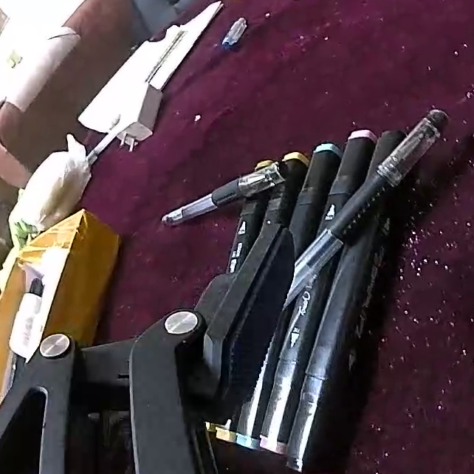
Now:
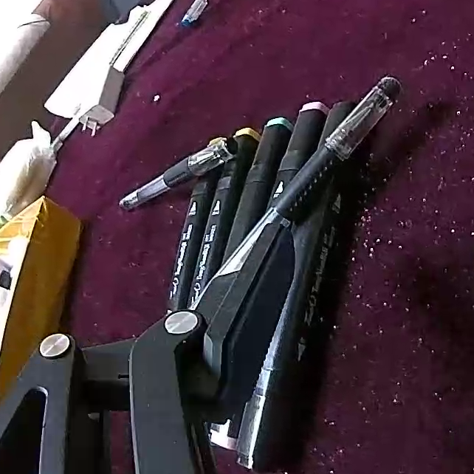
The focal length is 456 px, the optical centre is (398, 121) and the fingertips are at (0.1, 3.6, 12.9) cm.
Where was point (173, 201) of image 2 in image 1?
[218, 219]
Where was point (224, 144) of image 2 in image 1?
[276, 167]
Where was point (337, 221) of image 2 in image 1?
[386, 242]
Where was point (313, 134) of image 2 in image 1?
[362, 160]
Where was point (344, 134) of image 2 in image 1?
[395, 162]
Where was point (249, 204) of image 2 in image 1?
[301, 225]
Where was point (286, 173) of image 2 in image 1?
[337, 197]
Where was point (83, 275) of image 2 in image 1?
[120, 288]
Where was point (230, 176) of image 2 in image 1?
[280, 198]
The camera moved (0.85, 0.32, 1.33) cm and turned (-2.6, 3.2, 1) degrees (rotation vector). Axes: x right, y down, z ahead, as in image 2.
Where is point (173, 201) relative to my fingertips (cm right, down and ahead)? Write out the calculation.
Same point in image 1: (218, 219)
Lens distortion: too large to triangulate
Estimated depth ≈ 24.4 cm
Right of the camera ≈ -13.4 cm
Down from the camera ≈ 4.7 cm
Offset = (right, down, depth) - fingertips = (-13.4, 4.7, 24.4) - (0.1, 3.6, 12.9) = (-13.5, 1.1, 11.5) cm
Between the fingers? no
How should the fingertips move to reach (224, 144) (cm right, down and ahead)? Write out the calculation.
Same point in image 1: (276, 167)
Lens distortion: too large to triangulate
Estimated depth ≈ 19.8 cm
Right of the camera ≈ -8.0 cm
Down from the camera ≈ 1.1 cm
Offset = (right, down, depth) - fingertips = (-8.0, 1.1, 19.8) - (0.1, 3.6, 12.9) = (-8.1, -2.5, 6.9) cm
Between the fingers? no
